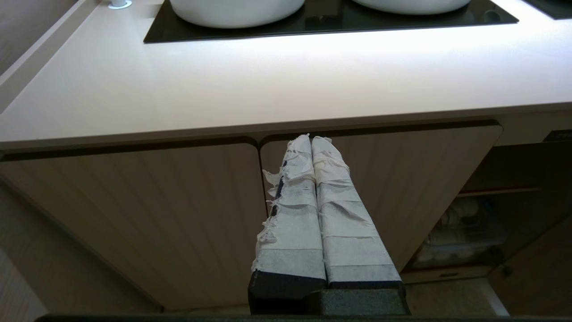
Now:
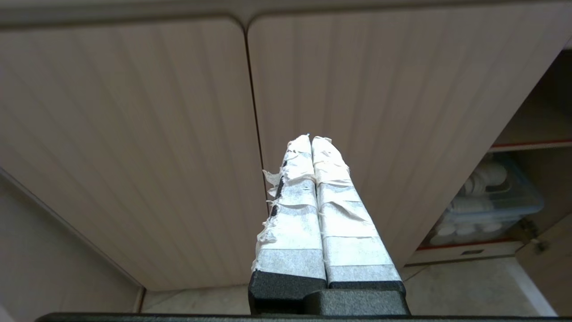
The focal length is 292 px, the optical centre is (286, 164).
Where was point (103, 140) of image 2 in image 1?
[149, 210]
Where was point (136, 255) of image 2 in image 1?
[160, 282]
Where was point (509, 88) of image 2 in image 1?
[457, 173]
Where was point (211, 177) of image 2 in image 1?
[229, 231]
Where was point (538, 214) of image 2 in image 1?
[504, 244]
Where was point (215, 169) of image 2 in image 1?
[232, 226]
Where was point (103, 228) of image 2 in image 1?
[136, 264]
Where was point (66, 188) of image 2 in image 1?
[113, 238]
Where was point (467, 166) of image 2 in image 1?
[433, 219]
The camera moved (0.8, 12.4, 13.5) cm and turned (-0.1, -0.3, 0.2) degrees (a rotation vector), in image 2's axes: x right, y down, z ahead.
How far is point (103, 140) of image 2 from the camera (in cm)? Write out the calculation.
Same point in image 1: (149, 210)
Lens distortion: small
With the camera's turn undone = (149, 210) rotated by (0.1, 0.3, -0.2) degrees = (151, 210)
Shift in y = 210 - 140 = 70 px
Pixels from centre = 210 - 164 = 46 px
Depth = (focal length * move down - pixels from centre * move ahead) / shift = (292 * 12.4 - 46 * 13.5) / 70 = (3620.8 - 621) / 70 = 2999.8 / 70 = 42.9 cm
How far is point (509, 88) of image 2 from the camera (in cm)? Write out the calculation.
Same point in image 1: (457, 173)
Lens distortion: small
With the camera's turn undone = (457, 173) rotated by (0.1, 0.3, -0.2) degrees = (459, 172)
Shift in y = 172 - 88 = 84 px
Pixels from centre = 172 - 164 = 8 px
Depth = (focal length * move down - pixels from centre * move ahead) / shift = (292 * 12.4 - 8 * 13.5) / 84 = (3620.8 - 108) / 84 = 3512.8 / 84 = 41.8 cm
